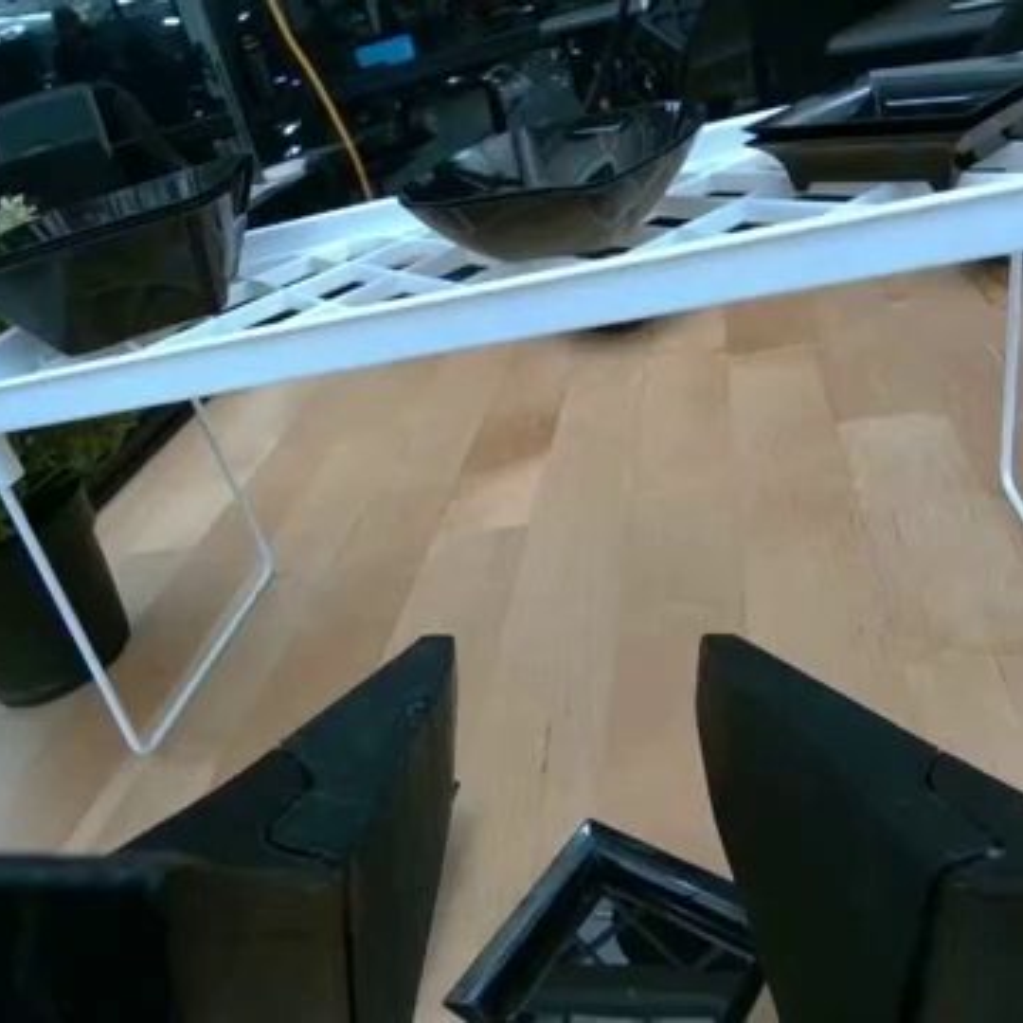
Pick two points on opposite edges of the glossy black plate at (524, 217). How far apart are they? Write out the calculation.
Actual size ~ 7.0 cm
Edge pixels: (419, 217), (681, 166)
Size in pixels = sqrt((681 - 419)**2 + (217 - 166)**2) = 267 px
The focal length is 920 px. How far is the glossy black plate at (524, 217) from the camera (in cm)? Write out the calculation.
Distance from the camera = focal length * actual size / size in pixels = 920 * 7.0 / 267 = 24.1 cm
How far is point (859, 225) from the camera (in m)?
0.194
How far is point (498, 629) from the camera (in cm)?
36.2
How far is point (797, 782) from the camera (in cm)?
7.8
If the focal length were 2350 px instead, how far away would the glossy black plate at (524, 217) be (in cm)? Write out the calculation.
Distance from the camera = focal length * actual size / size in pixels = 2350 * 7.0 / 267 = 61.6 cm
